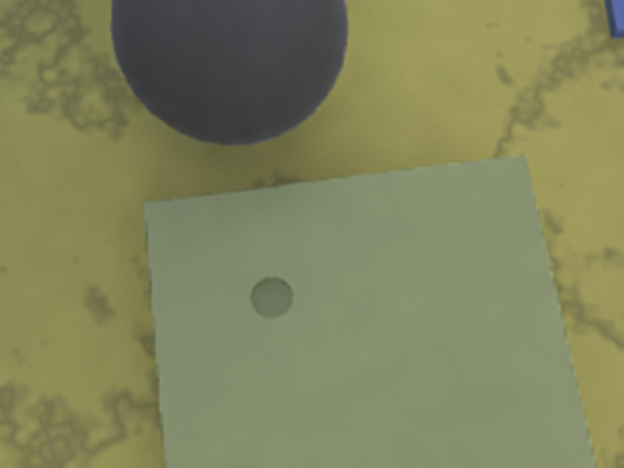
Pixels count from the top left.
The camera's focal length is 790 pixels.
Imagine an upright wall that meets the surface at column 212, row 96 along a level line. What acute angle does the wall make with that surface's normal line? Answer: 63 deg
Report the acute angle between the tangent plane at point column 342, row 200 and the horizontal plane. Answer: 0 deg
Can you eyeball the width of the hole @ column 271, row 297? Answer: 1cm
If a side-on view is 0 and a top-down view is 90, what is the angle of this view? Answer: 75 deg
